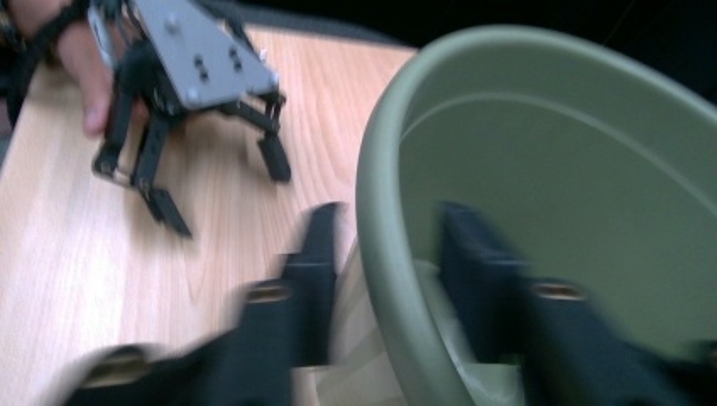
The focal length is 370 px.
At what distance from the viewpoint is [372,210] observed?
0.243 feet

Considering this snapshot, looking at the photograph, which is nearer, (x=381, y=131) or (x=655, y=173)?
(x=381, y=131)

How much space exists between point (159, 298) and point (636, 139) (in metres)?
0.304

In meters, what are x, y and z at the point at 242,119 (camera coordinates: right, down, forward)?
(-0.089, -0.065, 0.283)

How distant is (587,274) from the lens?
23.3 cm

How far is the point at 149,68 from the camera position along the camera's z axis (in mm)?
223

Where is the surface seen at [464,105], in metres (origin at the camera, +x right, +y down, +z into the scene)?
(0.053, -0.049, 0.183)

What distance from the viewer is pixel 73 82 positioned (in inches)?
12.57

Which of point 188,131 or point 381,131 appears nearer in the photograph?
point 381,131

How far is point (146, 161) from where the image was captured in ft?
0.783

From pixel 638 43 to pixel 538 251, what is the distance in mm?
1332

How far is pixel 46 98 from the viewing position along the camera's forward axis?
0.302m

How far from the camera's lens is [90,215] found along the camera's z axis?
261mm

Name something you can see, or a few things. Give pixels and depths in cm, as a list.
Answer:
- bucket [548, 170]: 22.2 cm

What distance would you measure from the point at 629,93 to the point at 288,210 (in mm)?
243

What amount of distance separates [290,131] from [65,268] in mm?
209

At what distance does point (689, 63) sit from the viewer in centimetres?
110.6

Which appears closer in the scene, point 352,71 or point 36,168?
point 36,168
